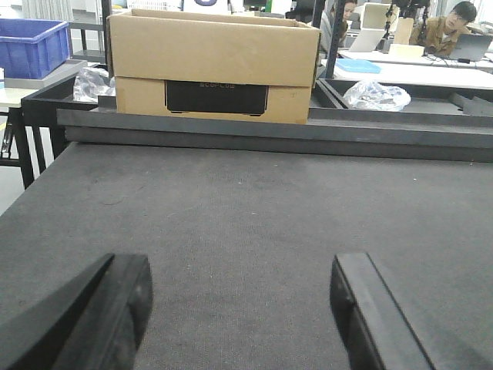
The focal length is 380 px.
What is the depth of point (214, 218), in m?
0.665
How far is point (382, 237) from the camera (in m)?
0.656
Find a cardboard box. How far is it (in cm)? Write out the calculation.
Position in the image: (183, 65)
Endpoints: (112, 60), (314, 73)
Size in the image = √((314 − 112)² + (73 − 60)²) = 202 px
True size ≈ 45.6 cm
Depth = focal length × true size / size in the image = 380 × 45.6 / 202 = 85.8 cm
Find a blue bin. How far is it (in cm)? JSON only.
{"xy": [33, 44], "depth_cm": 136.7}
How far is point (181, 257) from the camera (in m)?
0.569
